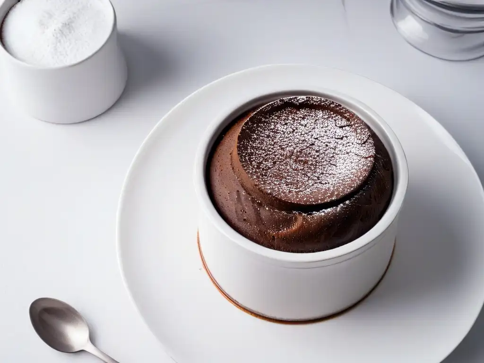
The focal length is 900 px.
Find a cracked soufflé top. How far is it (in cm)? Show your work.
Pixel: (299, 176)
Endpoints: (208, 169), (392, 180)
Size in pixels = √((392 − 208)² + (180 − 169)²) = 184 px
True size ≈ 7.7 cm
Distance from the camera = focal length × true size / size in pixels = 900 × 7.7 / 184 = 37.7 cm
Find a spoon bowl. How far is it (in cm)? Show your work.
Pixel: (59, 324)
Endpoints: (32, 303), (85, 346)
Size in pixels = √((85 − 32)² + (346 − 303)²) = 68 px
True size ≈ 3.2 cm
Distance from the camera = focal length × true size / size in pixels = 900 × 3.2 / 68 = 42.4 cm
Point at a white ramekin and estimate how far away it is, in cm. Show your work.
Pixel: (297, 271)
Endpoints: (219, 286), (407, 176)
Size in pixels = √((407 − 219)² + (286 − 176)²) = 218 px
True size ≈ 9.1 cm
Distance from the camera = focal length × true size / size in pixels = 900 × 9.1 / 218 = 37.6 cm
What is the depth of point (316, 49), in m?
0.527
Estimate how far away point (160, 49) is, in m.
0.529
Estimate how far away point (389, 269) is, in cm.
40.3
